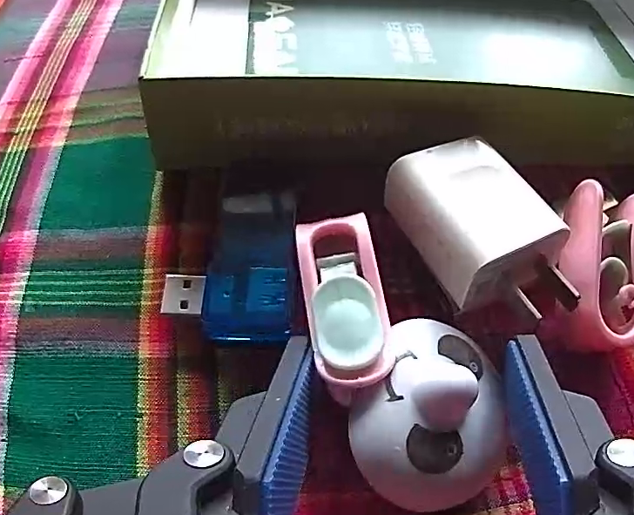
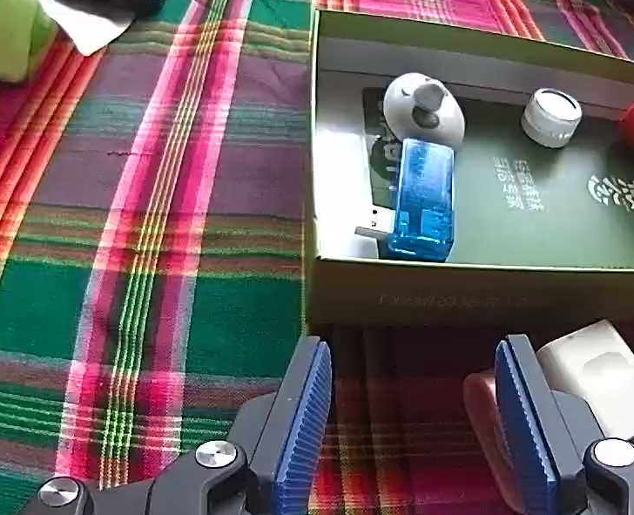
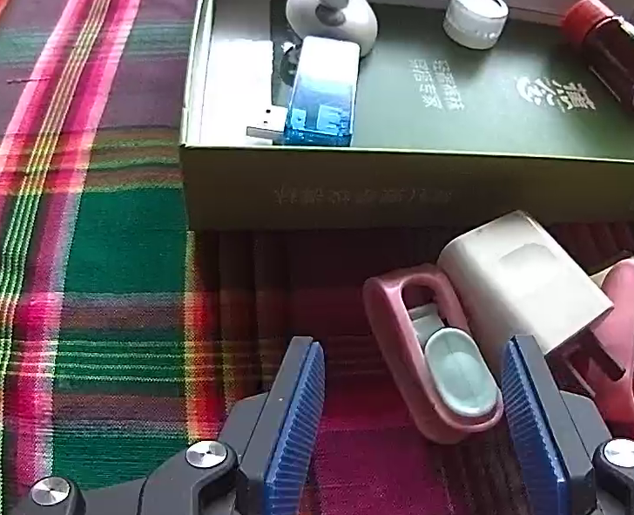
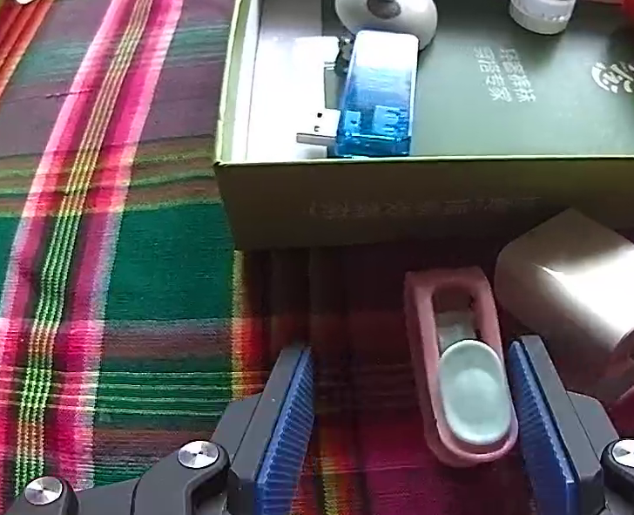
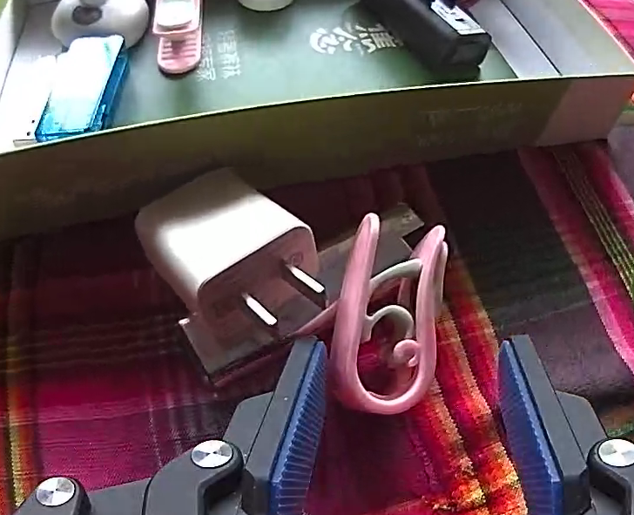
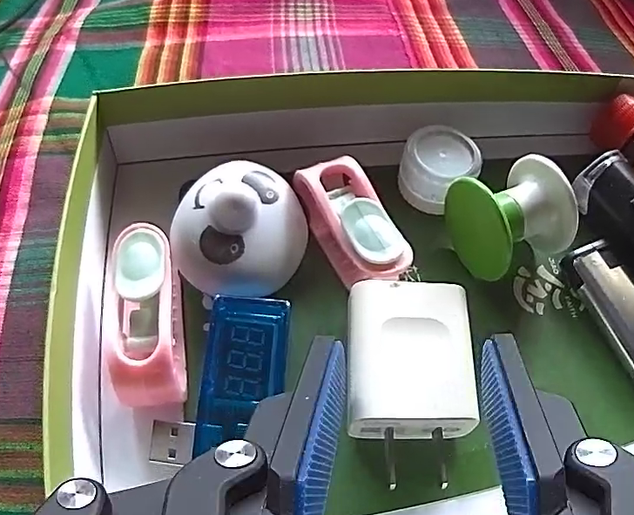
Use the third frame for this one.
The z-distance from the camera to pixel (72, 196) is 6 inches.
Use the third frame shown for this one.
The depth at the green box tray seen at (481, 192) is 6 inches.
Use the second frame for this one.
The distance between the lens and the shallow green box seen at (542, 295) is 6 inches.
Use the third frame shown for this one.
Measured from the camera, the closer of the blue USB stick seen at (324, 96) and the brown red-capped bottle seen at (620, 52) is the blue USB stick.
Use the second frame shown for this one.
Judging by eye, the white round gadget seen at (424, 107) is 9 inches from the camera.
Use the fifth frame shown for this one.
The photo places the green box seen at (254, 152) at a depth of 6 inches.
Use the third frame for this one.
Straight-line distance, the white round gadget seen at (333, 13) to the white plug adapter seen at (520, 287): 5 inches.
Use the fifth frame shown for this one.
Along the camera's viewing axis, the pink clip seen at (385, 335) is 5 inches out.
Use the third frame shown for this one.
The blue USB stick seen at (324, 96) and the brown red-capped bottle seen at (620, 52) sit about 6 inches from each other.
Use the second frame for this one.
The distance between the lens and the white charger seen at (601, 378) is 6 inches.
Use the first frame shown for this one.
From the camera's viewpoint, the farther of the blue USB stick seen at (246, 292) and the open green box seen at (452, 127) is the open green box.
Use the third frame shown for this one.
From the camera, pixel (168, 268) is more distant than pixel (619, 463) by 3 inches.
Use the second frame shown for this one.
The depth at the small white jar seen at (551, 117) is 9 inches.
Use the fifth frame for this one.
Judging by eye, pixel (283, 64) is 8 inches from the camera.
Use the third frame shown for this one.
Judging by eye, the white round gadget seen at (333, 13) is 8 inches from the camera.
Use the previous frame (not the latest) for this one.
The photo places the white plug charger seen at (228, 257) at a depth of 5 inches.
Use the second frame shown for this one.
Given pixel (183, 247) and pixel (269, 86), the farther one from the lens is pixel (269, 86).
